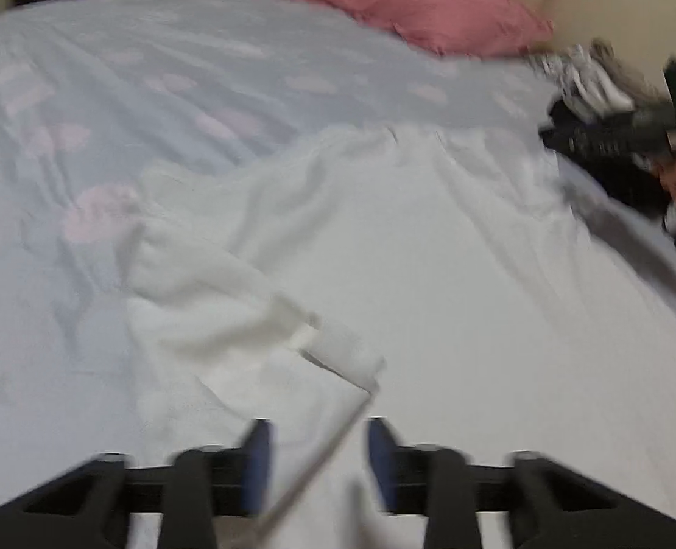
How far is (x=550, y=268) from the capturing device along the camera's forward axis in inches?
15.13

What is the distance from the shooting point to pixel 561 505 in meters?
0.077

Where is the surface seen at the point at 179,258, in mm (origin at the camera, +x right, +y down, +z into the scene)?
(-102, -11, 286)

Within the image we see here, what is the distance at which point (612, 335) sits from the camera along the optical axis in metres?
0.339

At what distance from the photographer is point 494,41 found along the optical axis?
912 mm

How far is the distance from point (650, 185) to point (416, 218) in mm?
393

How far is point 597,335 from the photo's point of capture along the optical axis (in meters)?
0.334

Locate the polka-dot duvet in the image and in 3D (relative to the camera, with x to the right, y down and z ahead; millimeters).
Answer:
(15,158), at (-311, -123, 360)

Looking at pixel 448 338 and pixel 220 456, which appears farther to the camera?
pixel 448 338

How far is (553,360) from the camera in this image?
301 mm

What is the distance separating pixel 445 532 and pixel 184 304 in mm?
228

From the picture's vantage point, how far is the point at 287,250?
1.067 feet

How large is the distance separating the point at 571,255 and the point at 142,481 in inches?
16.82

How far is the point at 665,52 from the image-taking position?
0.829 meters

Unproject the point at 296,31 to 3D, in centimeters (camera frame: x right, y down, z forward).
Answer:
(-7.5, -47.4, 80.1)

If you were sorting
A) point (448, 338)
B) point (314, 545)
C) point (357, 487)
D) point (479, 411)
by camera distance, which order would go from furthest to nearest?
point (448, 338) → point (479, 411) → point (357, 487) → point (314, 545)

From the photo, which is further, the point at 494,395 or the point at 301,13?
the point at 301,13

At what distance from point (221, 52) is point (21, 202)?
0.437m
